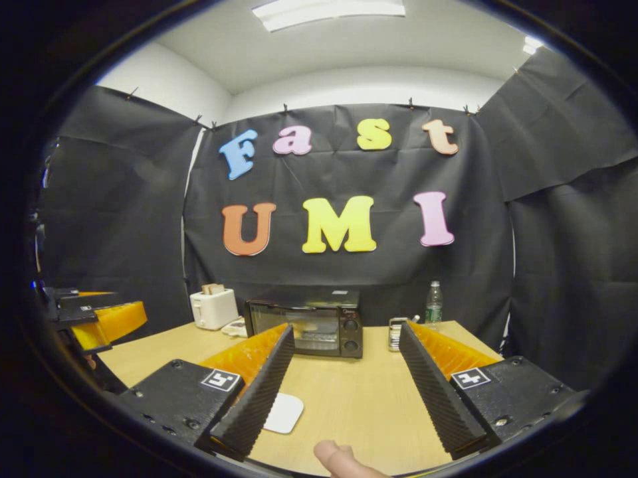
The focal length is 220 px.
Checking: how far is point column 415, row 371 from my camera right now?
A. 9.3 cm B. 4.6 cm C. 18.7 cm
A

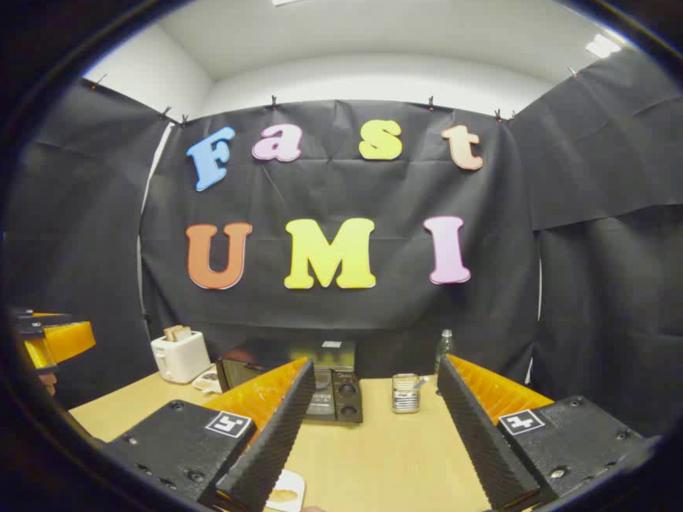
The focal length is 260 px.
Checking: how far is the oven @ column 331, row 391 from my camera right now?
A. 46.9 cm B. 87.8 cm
A

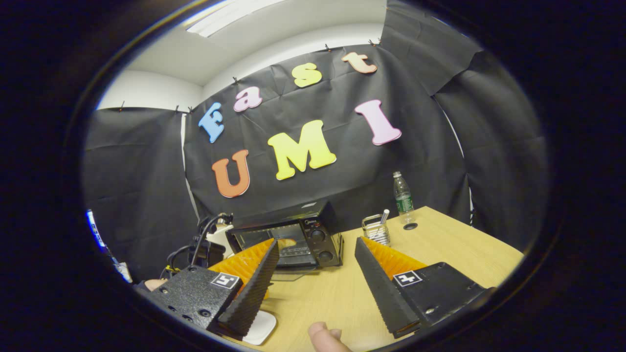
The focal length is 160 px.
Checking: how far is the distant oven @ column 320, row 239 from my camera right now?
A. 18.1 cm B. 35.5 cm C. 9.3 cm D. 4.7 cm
B

